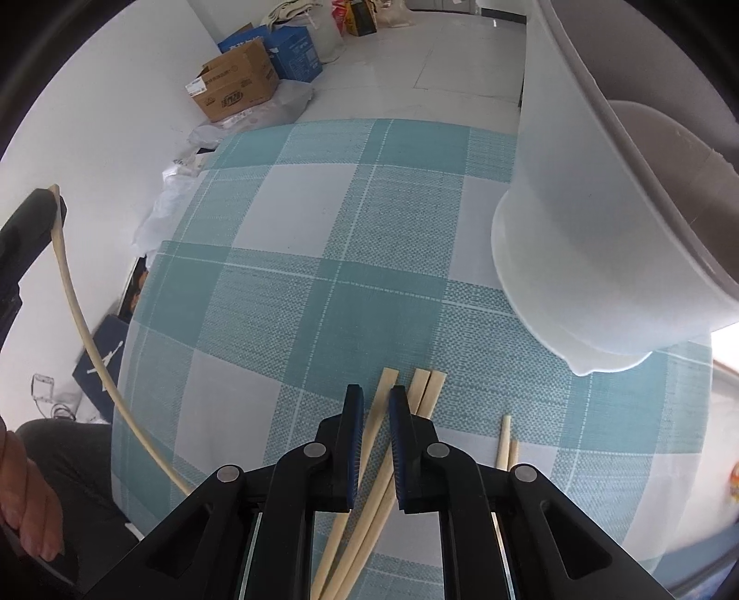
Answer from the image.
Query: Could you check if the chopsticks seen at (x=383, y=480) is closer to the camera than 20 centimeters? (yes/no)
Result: yes
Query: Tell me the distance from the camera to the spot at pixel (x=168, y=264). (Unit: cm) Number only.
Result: 17.7
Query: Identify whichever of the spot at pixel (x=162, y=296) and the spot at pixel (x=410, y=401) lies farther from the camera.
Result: spot at pixel (x=162, y=296)
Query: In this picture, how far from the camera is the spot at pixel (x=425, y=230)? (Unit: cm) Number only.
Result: 14.8
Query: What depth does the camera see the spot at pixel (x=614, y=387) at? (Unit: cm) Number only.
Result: 10.7
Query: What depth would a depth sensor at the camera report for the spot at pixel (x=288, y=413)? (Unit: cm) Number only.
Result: 13.5
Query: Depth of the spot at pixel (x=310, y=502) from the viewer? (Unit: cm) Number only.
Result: 6.0
